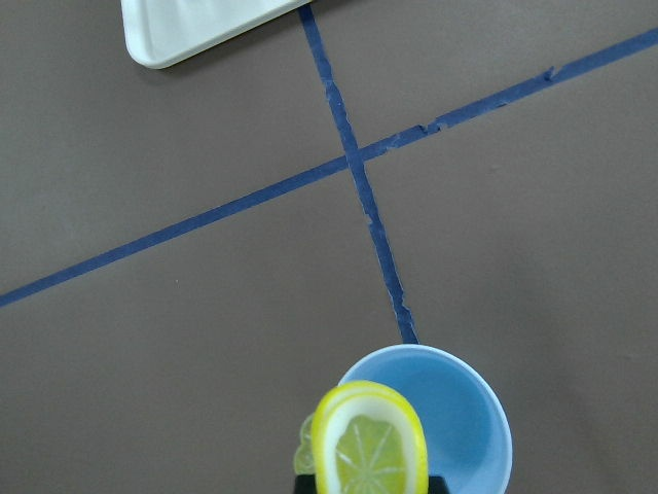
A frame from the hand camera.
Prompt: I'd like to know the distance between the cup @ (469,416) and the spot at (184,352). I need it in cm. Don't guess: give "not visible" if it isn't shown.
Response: Approximately 19.4 cm.

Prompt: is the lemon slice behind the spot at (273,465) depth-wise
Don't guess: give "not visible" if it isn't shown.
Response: Nope.

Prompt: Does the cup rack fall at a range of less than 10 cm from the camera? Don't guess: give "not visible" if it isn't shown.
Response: not visible

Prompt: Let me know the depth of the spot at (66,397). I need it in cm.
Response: Approximately 35.5 cm.

